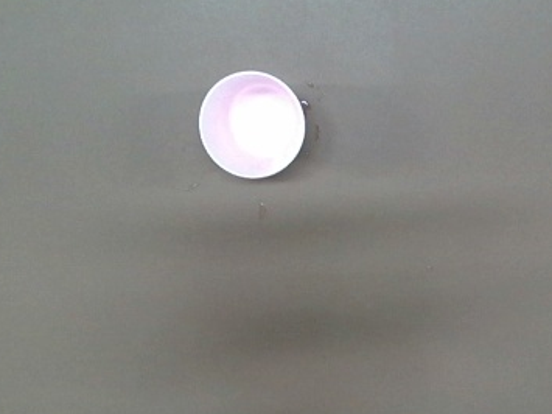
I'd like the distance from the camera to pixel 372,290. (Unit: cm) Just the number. 55.2
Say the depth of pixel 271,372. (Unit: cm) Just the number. 57.8
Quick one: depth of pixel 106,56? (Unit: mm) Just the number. 528
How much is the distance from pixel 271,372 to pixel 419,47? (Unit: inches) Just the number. 12.9
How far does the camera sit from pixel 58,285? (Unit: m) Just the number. 0.575
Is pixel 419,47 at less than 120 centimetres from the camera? yep
